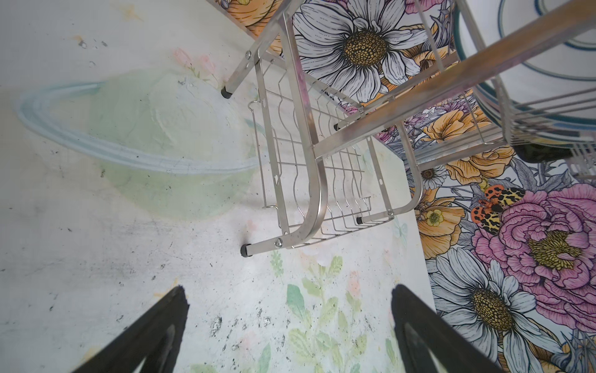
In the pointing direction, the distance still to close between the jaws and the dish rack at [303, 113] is 14.5 centimeters.
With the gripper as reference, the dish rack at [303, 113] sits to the right.
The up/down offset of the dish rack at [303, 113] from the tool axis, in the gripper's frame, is 5.1 centimeters up.
